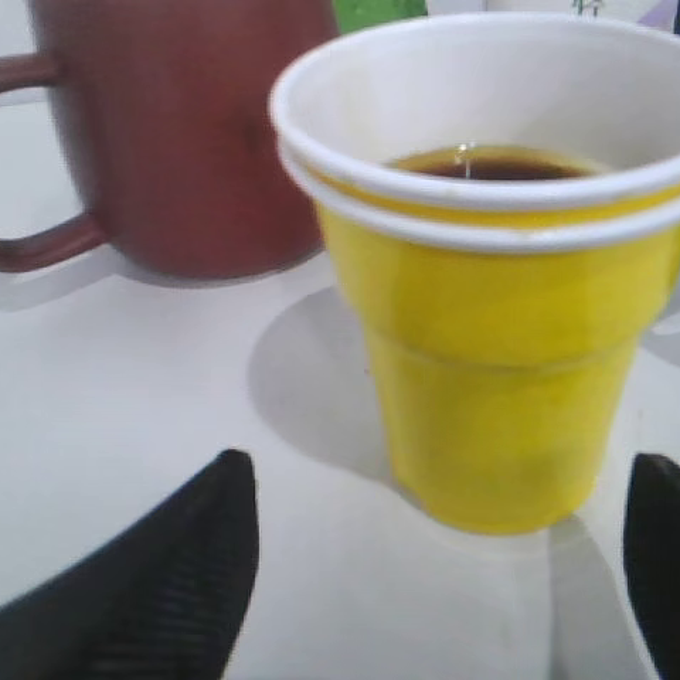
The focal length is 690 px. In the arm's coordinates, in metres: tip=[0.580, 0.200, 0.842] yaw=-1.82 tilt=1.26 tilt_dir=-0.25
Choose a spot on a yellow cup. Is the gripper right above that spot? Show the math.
Yellow cup: pixel (513, 326)
Spot straight below the gripper: (436, 522)
Error right in the image ≈ 0.010 m
Error up in the image ≈ 0.001 m
Image right, in the arm's axes = (cos(yaw), sin(yaw)) = (cos(-1.82), sin(-1.82)) = (-0.247, -0.969)
Image up, in the arm's axes = (-sin(yaw), cos(yaw)) = (0.969, -0.247)
Move = error right × image right + error up × image up = 0.010 × (-0.247, -0.969) + 0.001 × (0.969, -0.247) = (-0.002, -0.010) m
Target = tip + move = (0.580, 0.200) + (-0.002, -0.010) = (0.578, 0.190) m
Length of the move = √((-0.002)² + (-0.010)²) = 0.010 m
Lined up (within 0.02 m)? 0.010 < 0.02, so yes
